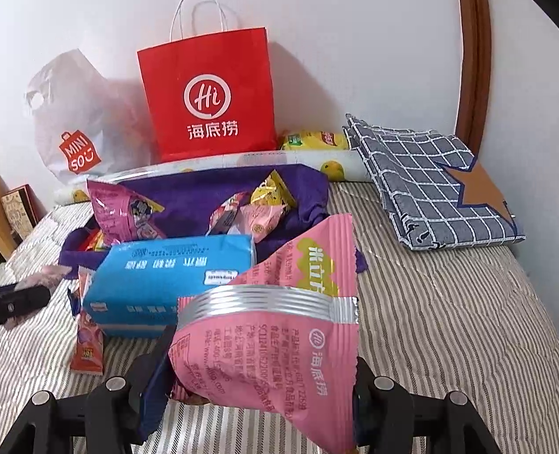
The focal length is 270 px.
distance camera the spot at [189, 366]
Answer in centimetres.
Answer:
7.2
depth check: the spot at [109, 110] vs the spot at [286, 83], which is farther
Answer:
spot at [286, 83]
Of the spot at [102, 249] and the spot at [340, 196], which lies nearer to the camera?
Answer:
spot at [102, 249]
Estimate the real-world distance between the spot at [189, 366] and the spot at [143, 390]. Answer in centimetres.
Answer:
1.7
